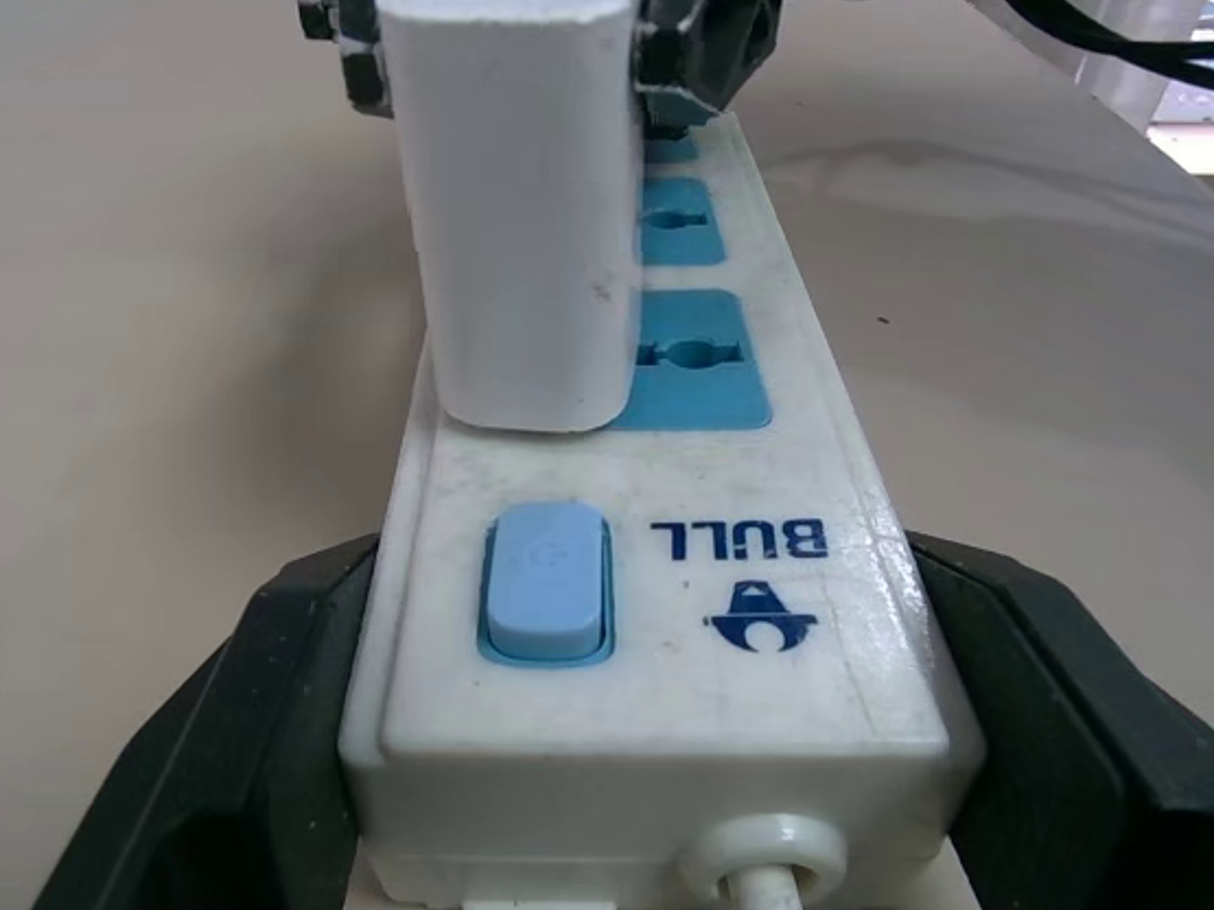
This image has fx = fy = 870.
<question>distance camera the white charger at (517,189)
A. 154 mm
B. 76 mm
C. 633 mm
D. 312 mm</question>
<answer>B.</answer>
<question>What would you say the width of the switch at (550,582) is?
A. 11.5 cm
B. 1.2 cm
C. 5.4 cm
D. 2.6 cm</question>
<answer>B.</answer>
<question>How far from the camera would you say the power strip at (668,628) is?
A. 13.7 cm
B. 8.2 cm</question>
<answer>B.</answer>
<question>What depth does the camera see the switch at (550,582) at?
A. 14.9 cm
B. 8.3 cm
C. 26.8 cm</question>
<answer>B.</answer>
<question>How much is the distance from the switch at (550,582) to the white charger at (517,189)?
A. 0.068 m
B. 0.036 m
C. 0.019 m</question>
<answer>B.</answer>
